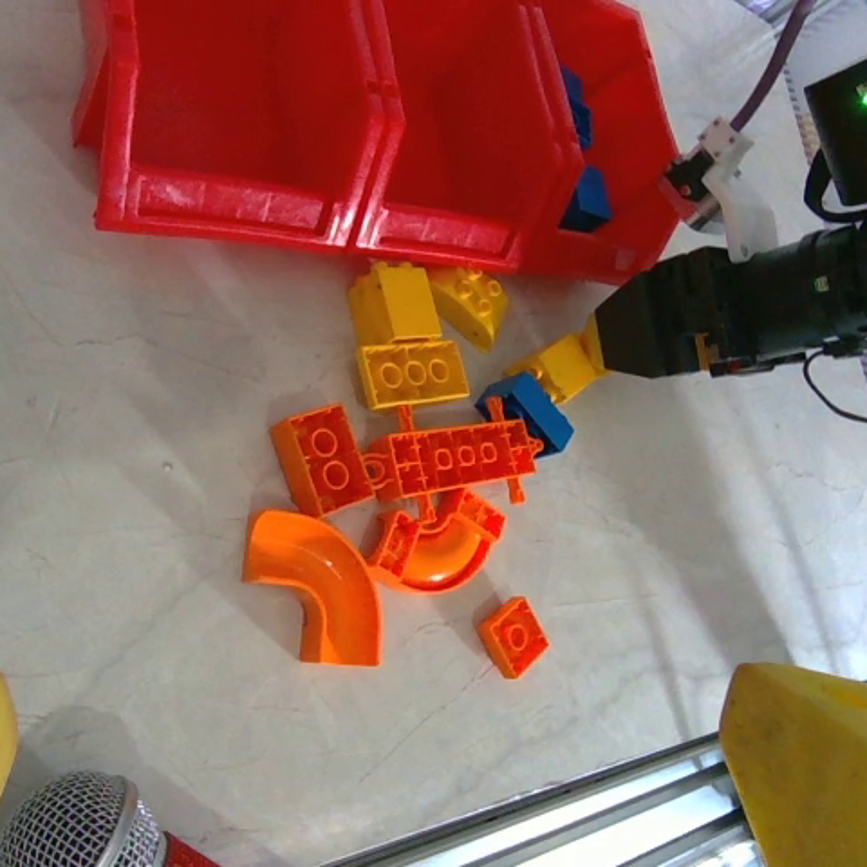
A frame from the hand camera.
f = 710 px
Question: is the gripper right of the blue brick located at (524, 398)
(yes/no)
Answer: no

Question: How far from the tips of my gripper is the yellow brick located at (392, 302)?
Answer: around 28.7 centimeters

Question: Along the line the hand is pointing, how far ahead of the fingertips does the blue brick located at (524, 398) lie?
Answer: around 29.7 centimeters

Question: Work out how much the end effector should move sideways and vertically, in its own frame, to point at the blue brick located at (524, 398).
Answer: 9.2 centimeters to the right; 8.2 centimeters down

